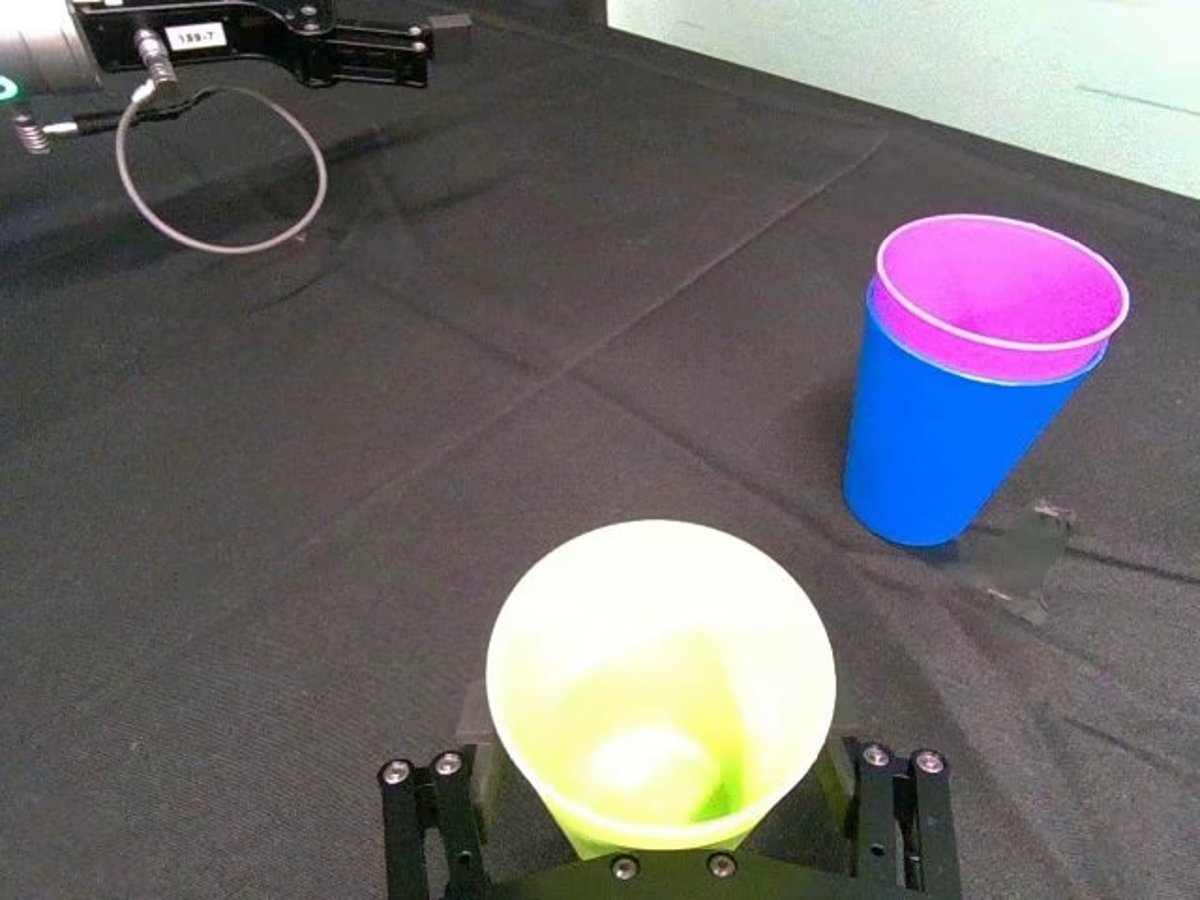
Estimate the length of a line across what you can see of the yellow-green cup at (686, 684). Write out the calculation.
Physical span ≈ 6.7 cm
Opposite edges: (487, 698), (833, 675)
Apparent span = sqrt((833 - 487)^2 + (698 - 675)^2) = 347 px
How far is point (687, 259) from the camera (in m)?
0.377
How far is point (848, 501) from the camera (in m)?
0.262
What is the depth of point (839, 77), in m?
0.786
